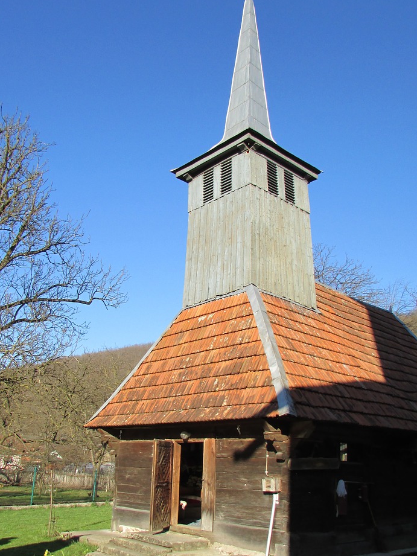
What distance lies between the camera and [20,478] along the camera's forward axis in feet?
102

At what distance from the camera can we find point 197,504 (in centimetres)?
1486

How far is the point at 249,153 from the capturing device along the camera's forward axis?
13.9 m

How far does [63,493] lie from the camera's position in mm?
27305

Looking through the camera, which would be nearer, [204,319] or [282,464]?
[282,464]

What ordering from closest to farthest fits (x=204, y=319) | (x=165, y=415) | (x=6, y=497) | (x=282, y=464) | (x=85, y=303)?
(x=282, y=464)
(x=165, y=415)
(x=204, y=319)
(x=85, y=303)
(x=6, y=497)

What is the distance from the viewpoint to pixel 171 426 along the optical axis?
437 inches

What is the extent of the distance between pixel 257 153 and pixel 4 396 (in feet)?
32.4

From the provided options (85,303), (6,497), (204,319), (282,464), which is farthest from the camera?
(6,497)

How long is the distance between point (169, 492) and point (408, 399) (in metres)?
6.21

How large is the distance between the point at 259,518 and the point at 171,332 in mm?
5821

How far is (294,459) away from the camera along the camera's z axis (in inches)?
352

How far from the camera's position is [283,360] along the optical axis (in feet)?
32.2

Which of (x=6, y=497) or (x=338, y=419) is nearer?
(x=338, y=419)

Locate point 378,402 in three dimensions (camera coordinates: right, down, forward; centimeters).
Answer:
(367, 270, 1103)

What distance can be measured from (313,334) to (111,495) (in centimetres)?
1927

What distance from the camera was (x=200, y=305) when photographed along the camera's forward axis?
1368 centimetres

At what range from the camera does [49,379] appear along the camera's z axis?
15.8m

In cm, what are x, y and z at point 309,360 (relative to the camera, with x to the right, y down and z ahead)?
(209, 170, 1060)

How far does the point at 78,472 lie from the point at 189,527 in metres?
24.6

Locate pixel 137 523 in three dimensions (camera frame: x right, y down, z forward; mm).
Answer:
(-1600, 5561, 11431)

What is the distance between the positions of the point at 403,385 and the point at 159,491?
267 inches

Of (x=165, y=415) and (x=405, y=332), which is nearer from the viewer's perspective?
(x=165, y=415)
